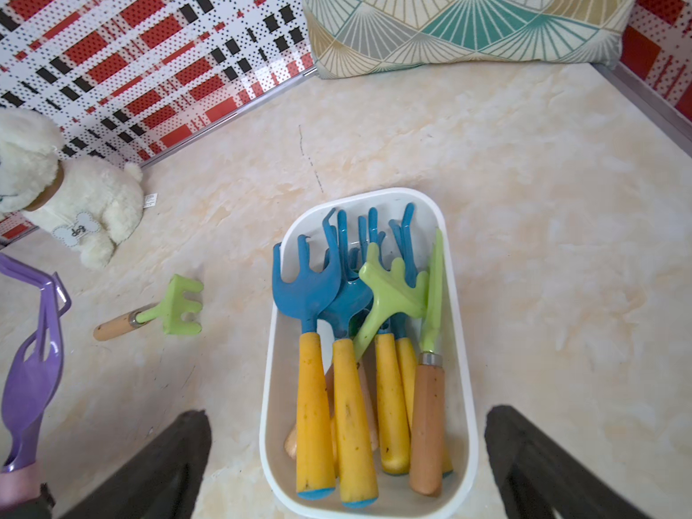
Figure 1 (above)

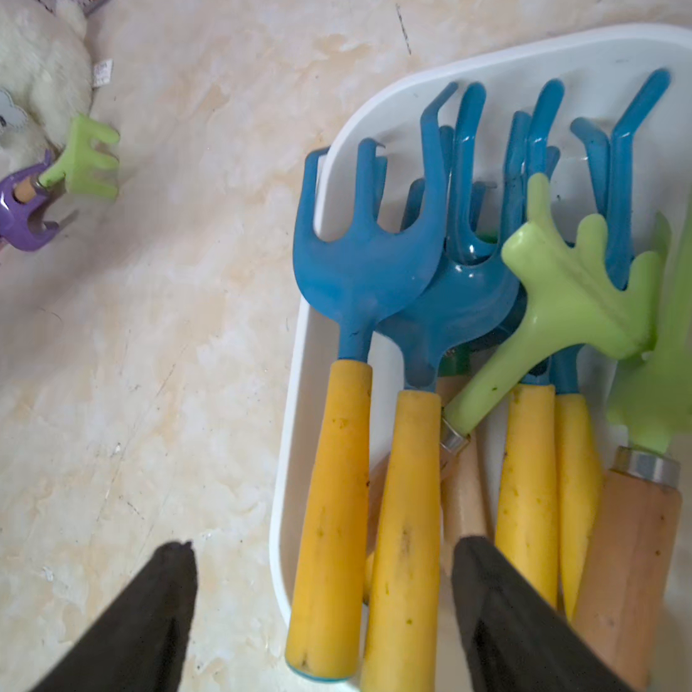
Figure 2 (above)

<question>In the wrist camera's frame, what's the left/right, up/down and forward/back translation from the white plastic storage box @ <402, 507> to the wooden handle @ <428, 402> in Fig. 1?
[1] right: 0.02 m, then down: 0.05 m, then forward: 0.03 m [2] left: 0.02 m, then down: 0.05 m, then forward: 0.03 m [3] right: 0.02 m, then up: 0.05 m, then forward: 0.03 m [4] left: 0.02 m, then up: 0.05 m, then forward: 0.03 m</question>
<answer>[3] right: 0.02 m, then up: 0.05 m, then forward: 0.03 m</answer>
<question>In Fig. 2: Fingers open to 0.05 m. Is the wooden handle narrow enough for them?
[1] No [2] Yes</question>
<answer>[2] Yes</answer>
